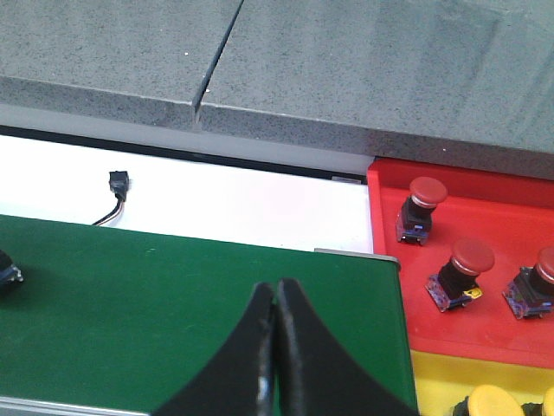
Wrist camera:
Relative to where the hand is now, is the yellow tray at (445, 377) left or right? right
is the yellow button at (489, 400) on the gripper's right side yep
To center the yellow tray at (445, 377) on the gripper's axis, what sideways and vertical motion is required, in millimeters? right 146; down 208
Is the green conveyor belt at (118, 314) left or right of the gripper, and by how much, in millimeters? left 123
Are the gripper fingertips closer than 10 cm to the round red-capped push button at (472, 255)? nope
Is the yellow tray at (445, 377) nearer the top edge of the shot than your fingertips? nope
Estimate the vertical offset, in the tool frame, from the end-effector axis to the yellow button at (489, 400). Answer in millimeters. down 164
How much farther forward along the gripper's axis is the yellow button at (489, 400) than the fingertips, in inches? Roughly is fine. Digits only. 5
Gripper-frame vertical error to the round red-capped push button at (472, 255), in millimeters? down 112
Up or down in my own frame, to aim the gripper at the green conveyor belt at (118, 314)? down
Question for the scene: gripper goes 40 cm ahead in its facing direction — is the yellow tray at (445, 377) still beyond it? nope
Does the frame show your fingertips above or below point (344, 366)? above
